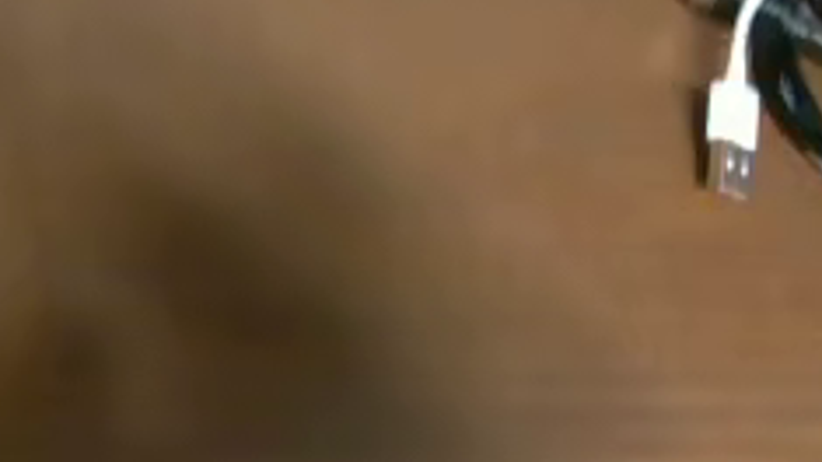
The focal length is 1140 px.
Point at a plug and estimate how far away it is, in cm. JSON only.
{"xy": [736, 106], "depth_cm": 27.8}
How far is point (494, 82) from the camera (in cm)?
27.9
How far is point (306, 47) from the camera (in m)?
0.273
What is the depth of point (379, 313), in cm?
24.3
